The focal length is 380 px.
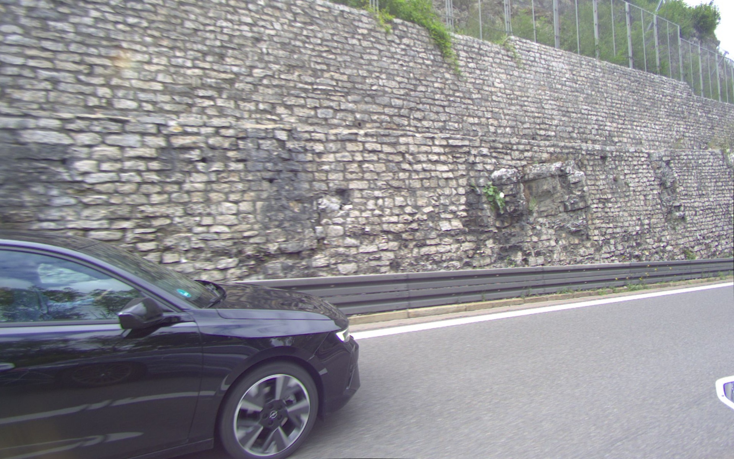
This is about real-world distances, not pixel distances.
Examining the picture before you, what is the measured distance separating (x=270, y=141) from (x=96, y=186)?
2693 millimetres

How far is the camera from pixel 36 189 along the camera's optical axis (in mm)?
4943

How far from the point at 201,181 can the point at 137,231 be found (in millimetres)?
1158

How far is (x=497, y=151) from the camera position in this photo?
32.3 ft

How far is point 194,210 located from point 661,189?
16.7 meters

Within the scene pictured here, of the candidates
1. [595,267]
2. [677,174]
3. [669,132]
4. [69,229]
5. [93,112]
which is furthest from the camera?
[669,132]

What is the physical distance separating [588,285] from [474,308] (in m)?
4.64

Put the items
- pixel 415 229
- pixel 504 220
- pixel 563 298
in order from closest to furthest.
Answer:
1. pixel 415 229
2. pixel 563 298
3. pixel 504 220

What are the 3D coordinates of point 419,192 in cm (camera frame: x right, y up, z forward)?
(111, 84, 829)

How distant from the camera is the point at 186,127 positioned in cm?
606

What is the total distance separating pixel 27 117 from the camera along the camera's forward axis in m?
5.00

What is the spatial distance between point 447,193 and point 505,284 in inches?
92.1

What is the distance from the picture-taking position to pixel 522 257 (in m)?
9.69

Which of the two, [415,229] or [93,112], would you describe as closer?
[93,112]

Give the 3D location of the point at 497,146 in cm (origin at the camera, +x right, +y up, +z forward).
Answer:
(338, 217, 991)

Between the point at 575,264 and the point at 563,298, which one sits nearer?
the point at 563,298

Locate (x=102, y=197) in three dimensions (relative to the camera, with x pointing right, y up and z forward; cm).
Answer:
(-376, 46, 530)

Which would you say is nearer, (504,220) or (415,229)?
(415,229)

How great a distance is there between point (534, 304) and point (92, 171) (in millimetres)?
8009

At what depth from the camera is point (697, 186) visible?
16.3 m

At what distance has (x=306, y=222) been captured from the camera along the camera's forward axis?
6.74 meters

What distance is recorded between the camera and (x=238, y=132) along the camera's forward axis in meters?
6.44

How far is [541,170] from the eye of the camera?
33.9ft
